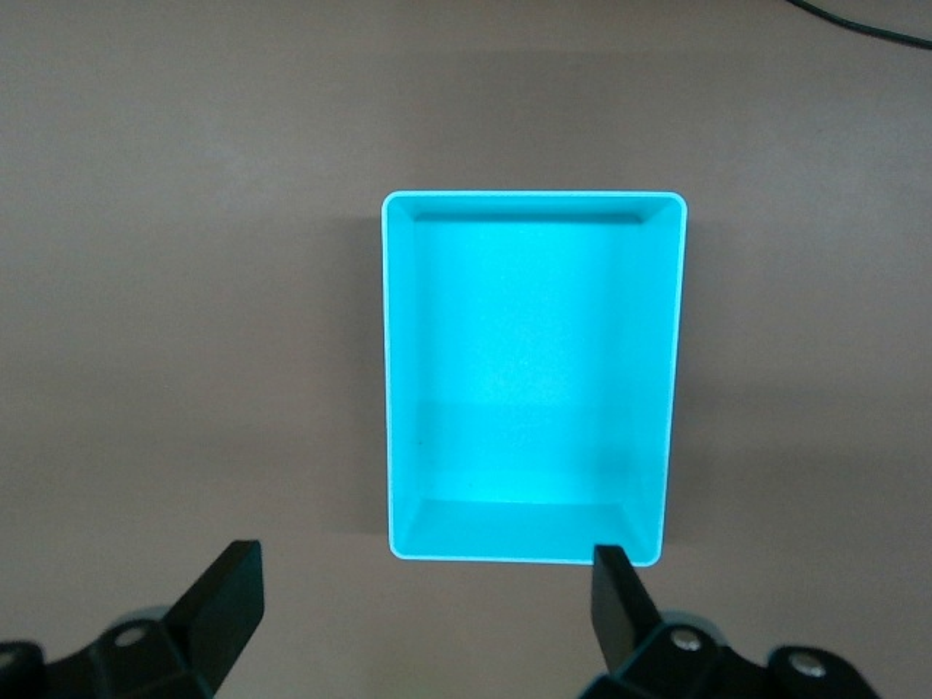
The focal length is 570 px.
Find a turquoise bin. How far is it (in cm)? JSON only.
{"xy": [532, 302], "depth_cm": 55.5}
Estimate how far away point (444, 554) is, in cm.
50.2
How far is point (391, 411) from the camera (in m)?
0.483
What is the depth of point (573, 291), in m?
0.551
